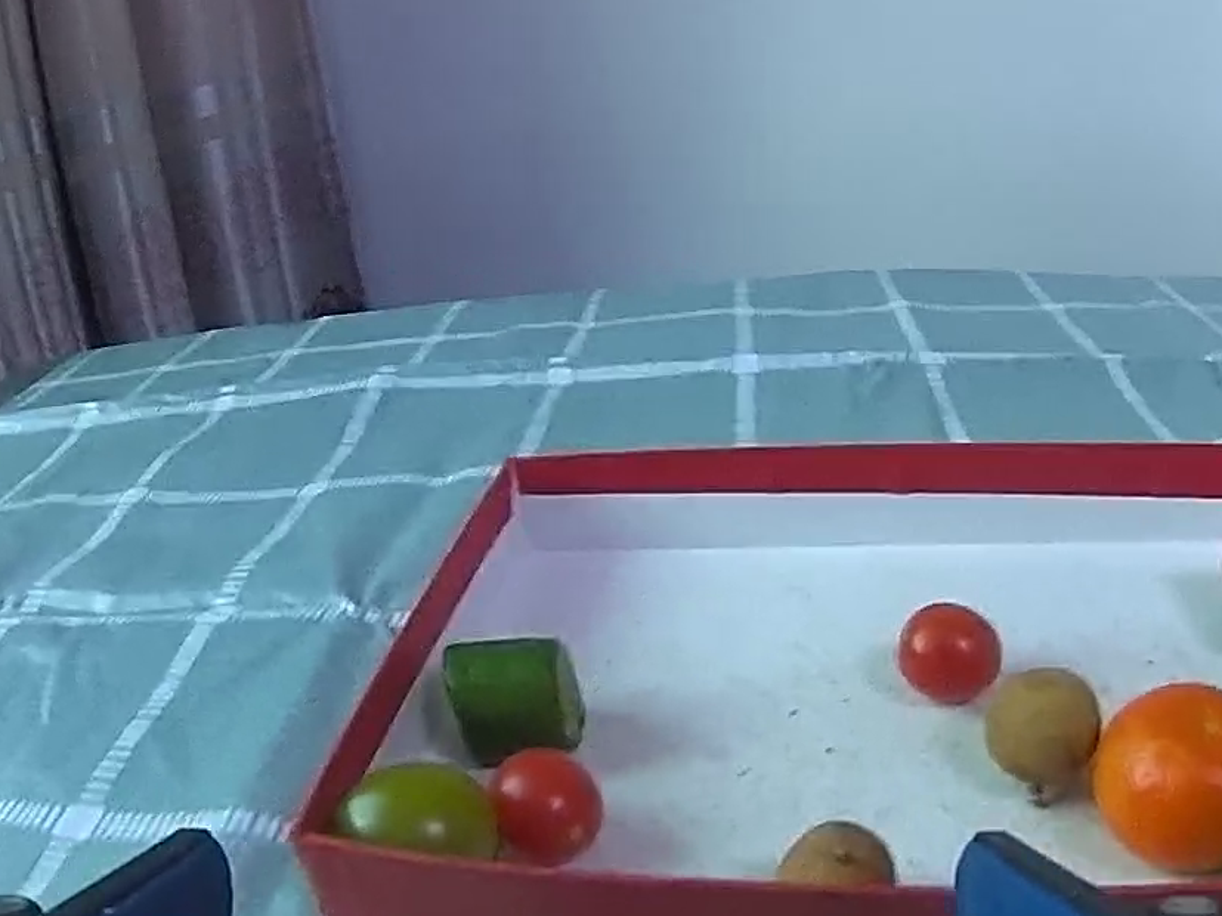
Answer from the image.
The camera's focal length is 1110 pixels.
<question>Which of the tray at (x=727, y=600) and the red tomato at (x=547, y=800) is at the greater distance from the camera? Answer in a sentence.</question>
<answer>Checking the tray at (x=727, y=600) against the red tomato at (x=547, y=800), the farther from the camera turns out to be the tray.</answer>
<question>I'm curious how long the green tomato at (x=407, y=807) is. Answer in a sentence.</question>
<answer>Lengthwise, the green tomato at (x=407, y=807) comes in at around 3.1 centimetres.</answer>
